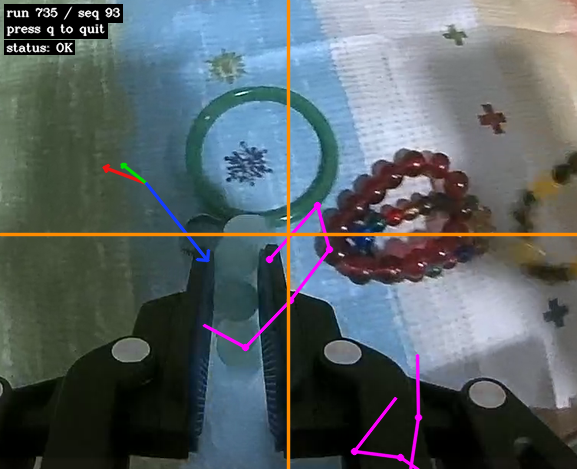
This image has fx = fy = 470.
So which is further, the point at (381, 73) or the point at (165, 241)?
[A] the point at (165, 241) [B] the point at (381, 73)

[B] the point at (381, 73)

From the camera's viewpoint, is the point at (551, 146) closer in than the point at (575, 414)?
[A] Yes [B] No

[B] No

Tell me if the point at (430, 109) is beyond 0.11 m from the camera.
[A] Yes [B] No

[A] Yes

